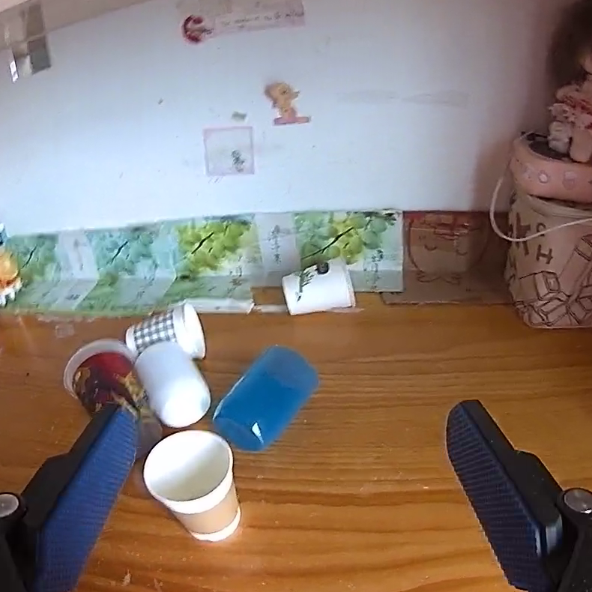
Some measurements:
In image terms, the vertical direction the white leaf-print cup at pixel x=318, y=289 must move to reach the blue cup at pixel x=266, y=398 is down.
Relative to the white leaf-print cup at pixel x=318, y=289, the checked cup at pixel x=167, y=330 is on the left in the image.
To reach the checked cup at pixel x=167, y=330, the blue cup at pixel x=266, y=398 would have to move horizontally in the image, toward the left.
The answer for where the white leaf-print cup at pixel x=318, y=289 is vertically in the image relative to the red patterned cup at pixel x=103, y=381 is up.
